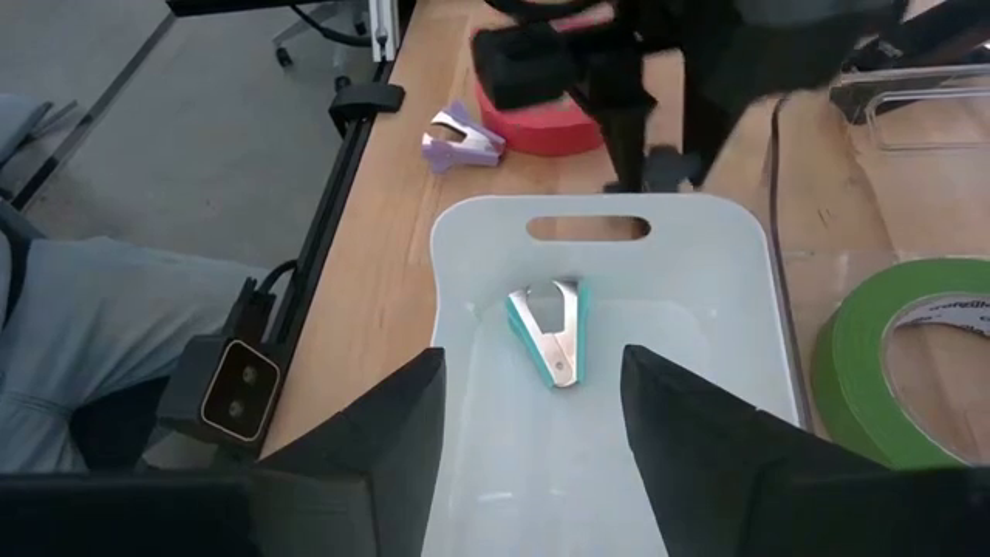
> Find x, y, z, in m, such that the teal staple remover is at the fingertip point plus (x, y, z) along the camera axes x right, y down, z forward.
0.022, 0.015, 0.144
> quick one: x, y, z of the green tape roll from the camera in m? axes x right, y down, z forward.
0.203, 0.004, 0.227
